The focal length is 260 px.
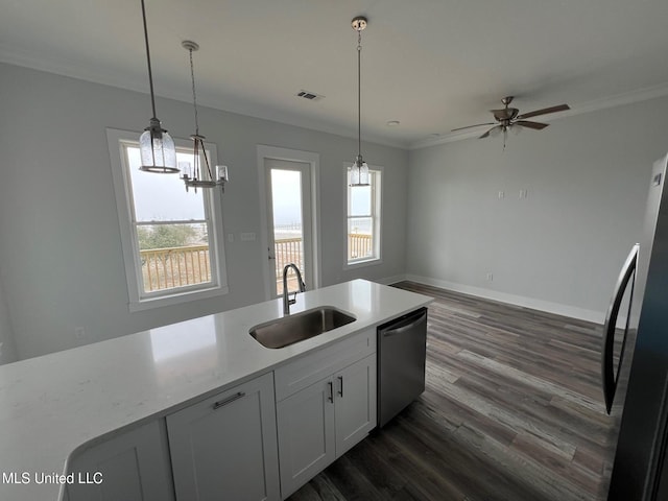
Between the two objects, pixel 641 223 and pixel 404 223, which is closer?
pixel 641 223

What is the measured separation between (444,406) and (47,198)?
12.4ft

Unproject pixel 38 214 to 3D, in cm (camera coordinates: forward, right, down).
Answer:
(225, -255, -31)

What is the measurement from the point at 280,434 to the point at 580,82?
161 inches

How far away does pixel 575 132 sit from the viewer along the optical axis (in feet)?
11.1

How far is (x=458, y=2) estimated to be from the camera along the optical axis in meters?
1.62

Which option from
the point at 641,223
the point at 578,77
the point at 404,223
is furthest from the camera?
the point at 404,223

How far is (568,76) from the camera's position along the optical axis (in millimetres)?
2545

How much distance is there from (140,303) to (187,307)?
0.45 meters

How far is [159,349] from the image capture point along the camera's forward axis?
1284mm

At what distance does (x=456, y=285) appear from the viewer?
16.0ft

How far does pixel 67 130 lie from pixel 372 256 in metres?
4.38

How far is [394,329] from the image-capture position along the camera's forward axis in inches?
68.6

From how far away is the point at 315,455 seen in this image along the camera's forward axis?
1439mm

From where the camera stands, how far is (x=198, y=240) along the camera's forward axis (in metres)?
3.16

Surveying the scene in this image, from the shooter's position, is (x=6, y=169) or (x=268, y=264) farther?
(x=268, y=264)

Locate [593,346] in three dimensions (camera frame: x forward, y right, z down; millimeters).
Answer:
(2887, 2867, 1056)

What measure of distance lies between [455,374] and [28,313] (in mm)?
3884

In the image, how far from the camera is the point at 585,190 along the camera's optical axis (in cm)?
338

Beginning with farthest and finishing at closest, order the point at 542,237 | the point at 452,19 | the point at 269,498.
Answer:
the point at 542,237 > the point at 452,19 > the point at 269,498

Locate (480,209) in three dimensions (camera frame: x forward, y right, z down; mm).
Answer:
(4406, 2475, -696)

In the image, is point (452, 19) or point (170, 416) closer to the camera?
point (170, 416)

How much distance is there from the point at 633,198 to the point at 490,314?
2109mm
